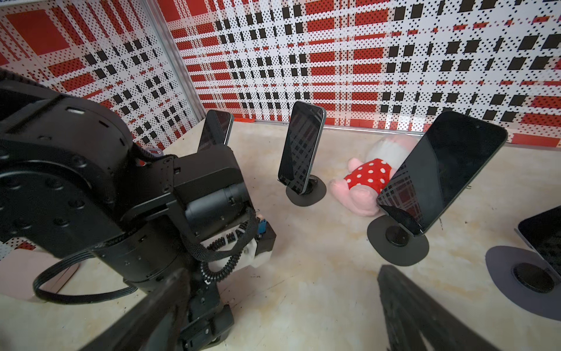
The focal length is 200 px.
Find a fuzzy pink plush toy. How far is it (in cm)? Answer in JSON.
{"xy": [355, 190], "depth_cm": 30.2}
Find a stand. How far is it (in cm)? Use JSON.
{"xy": [402, 249], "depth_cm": 29.9}
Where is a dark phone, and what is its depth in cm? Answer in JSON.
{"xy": [219, 121], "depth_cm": 37.7}
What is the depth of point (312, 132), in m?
0.325
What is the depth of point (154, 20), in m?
0.618
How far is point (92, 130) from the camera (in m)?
0.119
